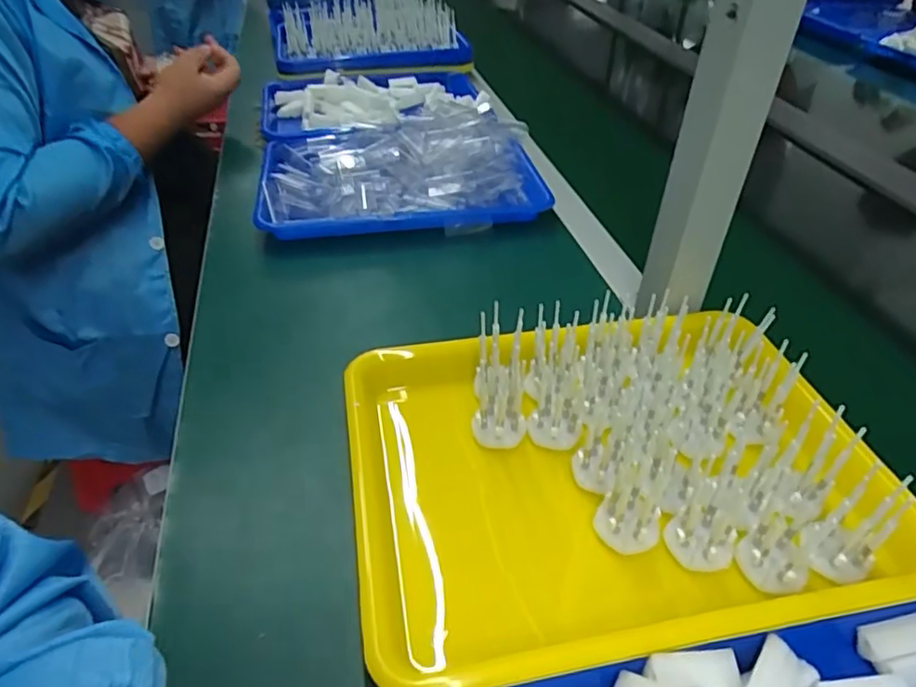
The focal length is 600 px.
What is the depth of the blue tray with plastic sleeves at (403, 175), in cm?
73.0
